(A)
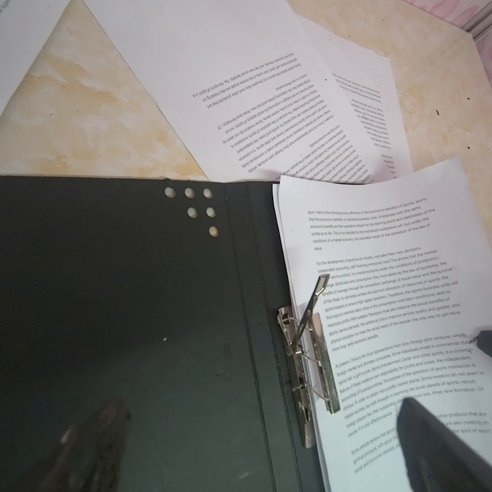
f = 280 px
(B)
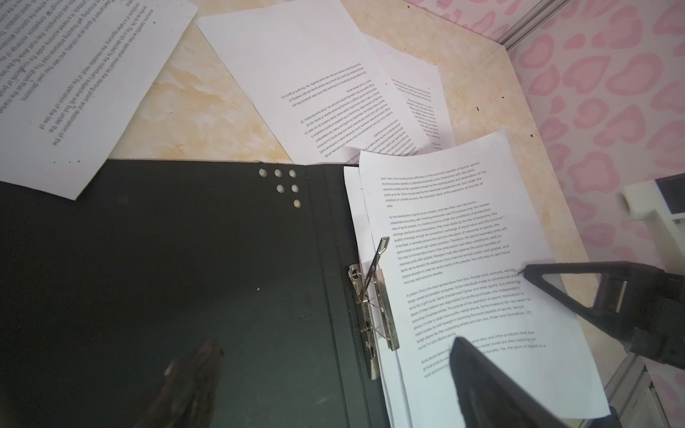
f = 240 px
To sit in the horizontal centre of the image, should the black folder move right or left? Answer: Right.
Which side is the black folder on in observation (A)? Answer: Left.
